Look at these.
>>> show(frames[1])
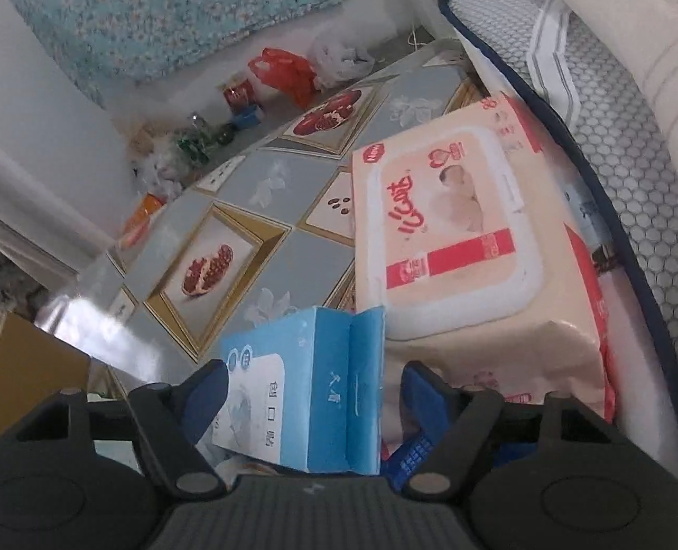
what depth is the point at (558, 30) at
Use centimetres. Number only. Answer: 20.5
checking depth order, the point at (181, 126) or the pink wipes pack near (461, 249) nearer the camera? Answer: pink wipes pack near (461, 249)
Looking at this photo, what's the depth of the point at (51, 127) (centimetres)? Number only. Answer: 128.5
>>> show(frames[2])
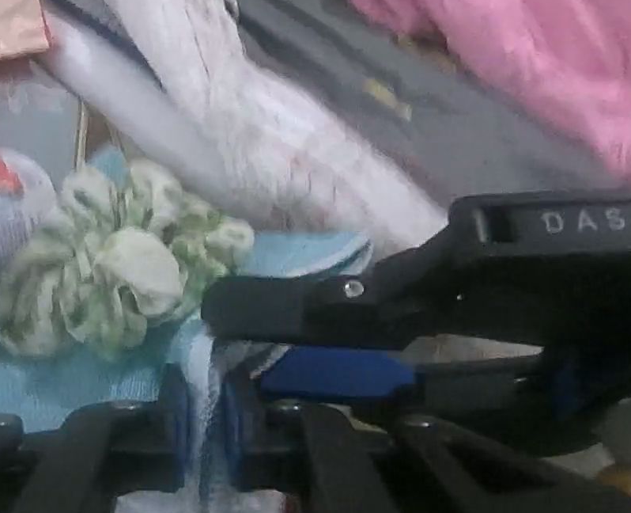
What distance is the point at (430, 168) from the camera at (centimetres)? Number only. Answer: 31.4
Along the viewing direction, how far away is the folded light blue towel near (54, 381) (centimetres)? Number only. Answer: 18.0
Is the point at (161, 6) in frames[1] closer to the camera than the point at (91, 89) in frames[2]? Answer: no
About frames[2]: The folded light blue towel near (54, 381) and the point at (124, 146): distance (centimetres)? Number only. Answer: 15.7
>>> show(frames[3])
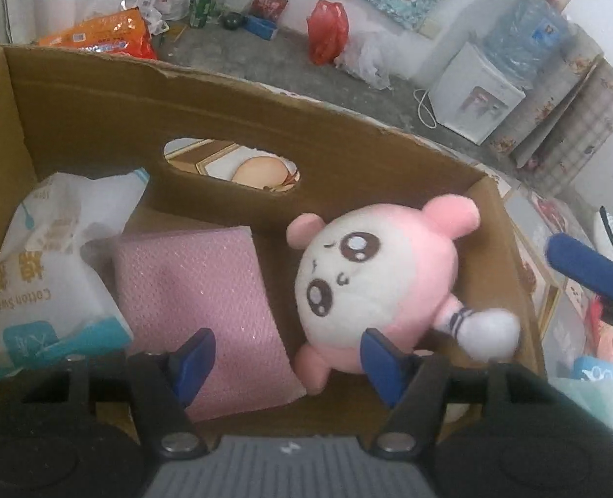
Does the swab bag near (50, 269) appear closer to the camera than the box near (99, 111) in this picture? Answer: yes
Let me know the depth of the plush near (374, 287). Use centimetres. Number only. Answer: 16.7
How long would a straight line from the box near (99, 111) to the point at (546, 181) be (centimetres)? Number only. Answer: 202.3
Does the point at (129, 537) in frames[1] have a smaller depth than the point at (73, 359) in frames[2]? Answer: yes
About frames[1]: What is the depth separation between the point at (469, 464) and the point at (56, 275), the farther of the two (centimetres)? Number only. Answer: 130.5
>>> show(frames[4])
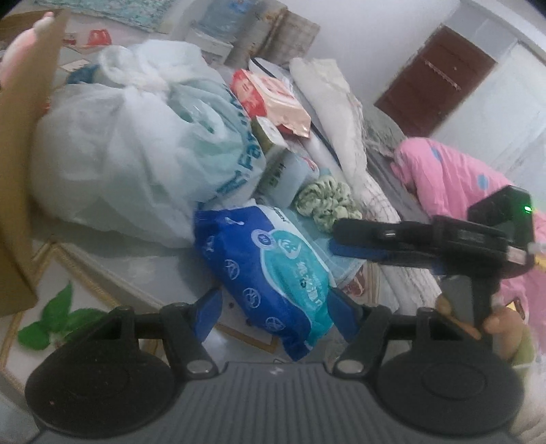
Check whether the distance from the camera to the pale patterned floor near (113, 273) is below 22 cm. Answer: yes
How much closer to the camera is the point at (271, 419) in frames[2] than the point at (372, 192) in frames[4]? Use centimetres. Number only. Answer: 28.0
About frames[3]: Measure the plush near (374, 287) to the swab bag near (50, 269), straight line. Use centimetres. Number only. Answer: 15.2
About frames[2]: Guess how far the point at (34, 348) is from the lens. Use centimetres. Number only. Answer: 17.9
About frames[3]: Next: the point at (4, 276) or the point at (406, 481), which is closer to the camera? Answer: point at (406, 481)
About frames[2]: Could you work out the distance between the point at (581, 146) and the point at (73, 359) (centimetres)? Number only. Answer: 50.7
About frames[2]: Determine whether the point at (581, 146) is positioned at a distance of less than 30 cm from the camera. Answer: no
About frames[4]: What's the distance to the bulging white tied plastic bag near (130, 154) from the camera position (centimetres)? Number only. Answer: 14.0
